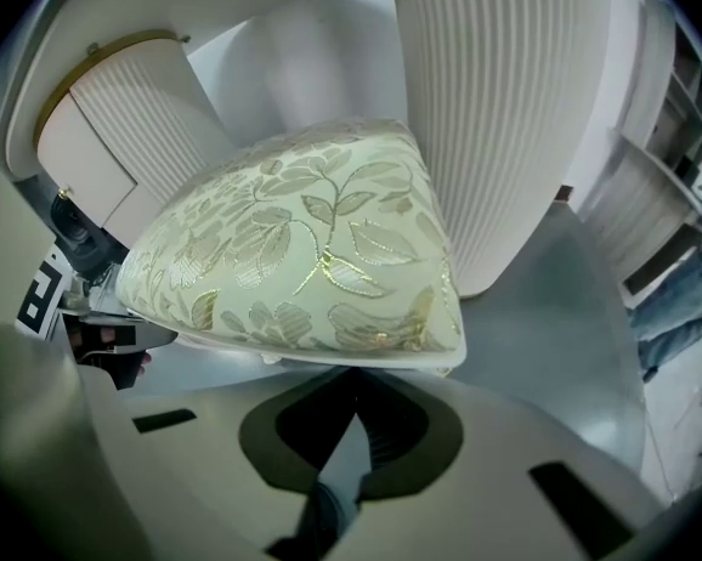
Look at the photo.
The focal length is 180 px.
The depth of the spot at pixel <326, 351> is 4 inches.
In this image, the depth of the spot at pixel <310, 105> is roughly 16 inches.
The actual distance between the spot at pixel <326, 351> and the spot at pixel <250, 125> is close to 30 inches.
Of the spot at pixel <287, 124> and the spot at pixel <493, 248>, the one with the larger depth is the spot at pixel <287, 124>.
